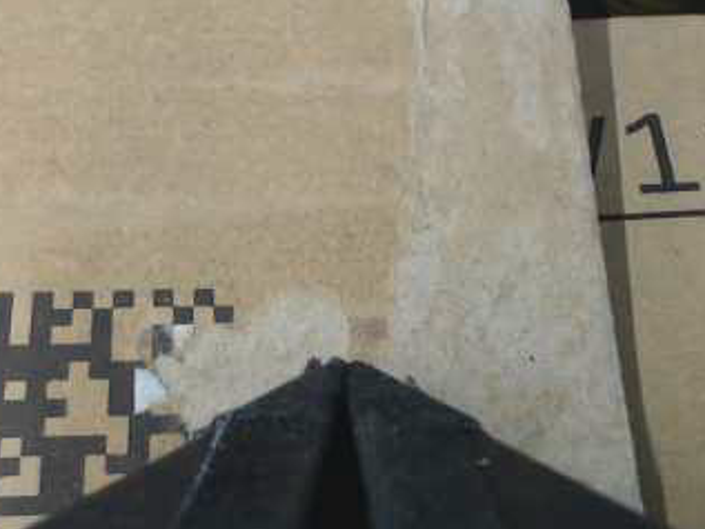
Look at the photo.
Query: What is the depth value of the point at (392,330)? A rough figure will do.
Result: 17 cm.
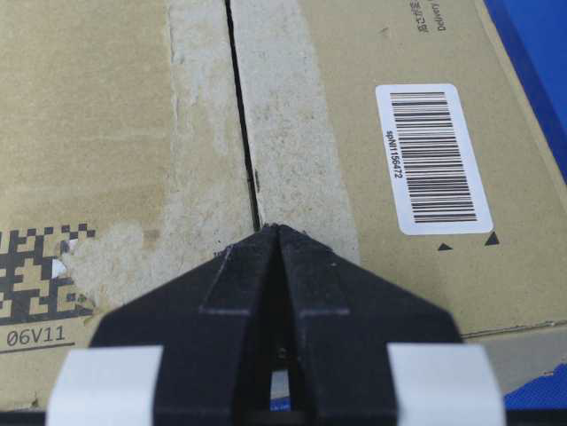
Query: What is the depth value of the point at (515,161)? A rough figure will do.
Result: 18 cm.
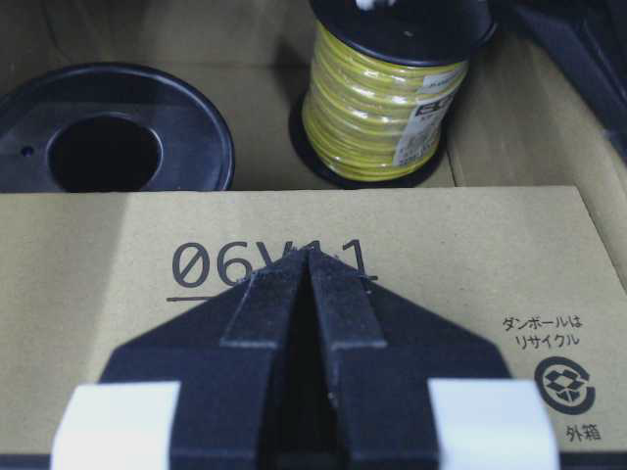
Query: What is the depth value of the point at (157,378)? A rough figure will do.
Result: 9 cm.
